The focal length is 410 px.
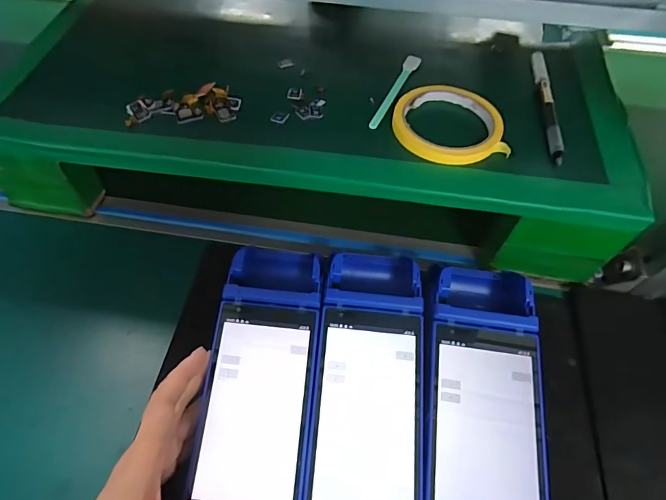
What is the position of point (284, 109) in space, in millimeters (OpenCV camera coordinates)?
(-46, -127, 379)

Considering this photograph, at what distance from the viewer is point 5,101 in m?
0.363

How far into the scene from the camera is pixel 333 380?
30.1cm

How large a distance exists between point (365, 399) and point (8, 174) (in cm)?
38.1

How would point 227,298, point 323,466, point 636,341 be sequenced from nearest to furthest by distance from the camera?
point 323,466 → point 227,298 → point 636,341

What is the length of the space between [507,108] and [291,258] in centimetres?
24.1

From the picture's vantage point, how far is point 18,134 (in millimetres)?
334

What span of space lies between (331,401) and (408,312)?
9.1 centimetres

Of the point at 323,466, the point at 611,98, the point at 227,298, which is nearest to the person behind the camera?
the point at 323,466

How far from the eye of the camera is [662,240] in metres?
0.374

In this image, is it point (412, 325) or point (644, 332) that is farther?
point (644, 332)

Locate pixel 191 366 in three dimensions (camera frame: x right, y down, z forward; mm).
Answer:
(-97, 80, 271)

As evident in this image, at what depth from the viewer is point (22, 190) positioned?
38.1 cm

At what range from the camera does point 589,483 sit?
1.012ft

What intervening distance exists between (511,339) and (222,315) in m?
0.223

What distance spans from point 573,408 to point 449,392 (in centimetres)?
11.8

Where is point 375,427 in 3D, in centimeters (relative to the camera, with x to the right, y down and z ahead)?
(3.1, 13.3, 30.3)

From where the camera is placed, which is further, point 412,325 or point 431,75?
point 431,75

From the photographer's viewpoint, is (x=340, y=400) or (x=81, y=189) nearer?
(x=340, y=400)

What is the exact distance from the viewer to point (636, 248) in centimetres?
39.8

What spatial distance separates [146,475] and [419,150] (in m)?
0.311

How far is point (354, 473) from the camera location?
0.936 feet

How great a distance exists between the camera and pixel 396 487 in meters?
0.286
